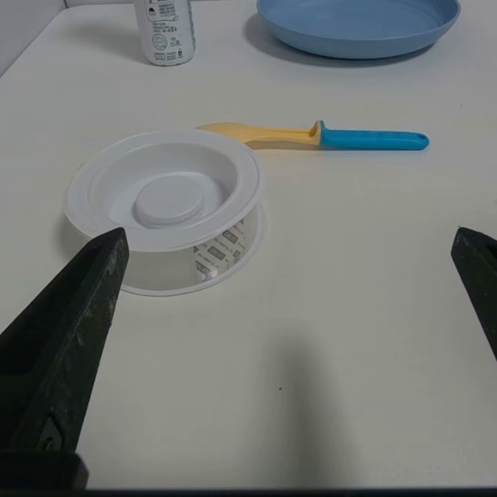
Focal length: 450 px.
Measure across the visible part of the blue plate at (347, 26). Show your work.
Actual size ≈ 15.7 cm
Edge pixels: (269, 29), (448, 29)
Size in the image = 448 - 269 = 179 px
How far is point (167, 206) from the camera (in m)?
0.235
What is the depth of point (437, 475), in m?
0.159
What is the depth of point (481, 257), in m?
0.106
